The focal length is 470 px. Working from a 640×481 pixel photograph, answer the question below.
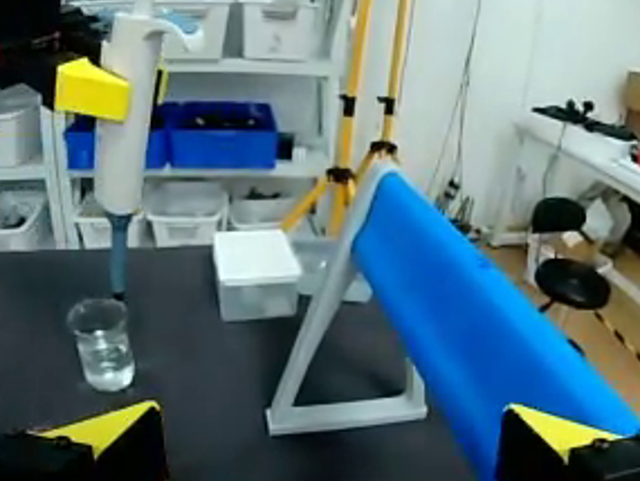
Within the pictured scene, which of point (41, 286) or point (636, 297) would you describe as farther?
point (636, 297)

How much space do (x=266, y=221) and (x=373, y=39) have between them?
1054mm

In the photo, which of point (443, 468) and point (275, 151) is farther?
point (275, 151)

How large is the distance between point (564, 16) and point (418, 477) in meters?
2.918

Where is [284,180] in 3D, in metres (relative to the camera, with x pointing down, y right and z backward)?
(-0.295, -0.179, -2.336)

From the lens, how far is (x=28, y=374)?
458mm

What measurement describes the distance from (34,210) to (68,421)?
1.802 meters

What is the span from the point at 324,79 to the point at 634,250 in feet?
7.862

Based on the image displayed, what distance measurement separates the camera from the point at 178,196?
7.007 feet

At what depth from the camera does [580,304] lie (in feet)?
4.993

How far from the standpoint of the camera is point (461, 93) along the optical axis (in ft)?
8.048

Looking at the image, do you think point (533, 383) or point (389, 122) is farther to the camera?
point (389, 122)

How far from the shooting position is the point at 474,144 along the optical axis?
2655 millimetres

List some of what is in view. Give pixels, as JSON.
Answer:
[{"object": "beaker", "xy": [102, 342]}]

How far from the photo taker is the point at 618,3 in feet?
7.893

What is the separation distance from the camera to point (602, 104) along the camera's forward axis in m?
2.725

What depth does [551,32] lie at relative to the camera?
242.6cm

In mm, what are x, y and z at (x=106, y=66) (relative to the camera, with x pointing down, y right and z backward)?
(-89, -110, -214)
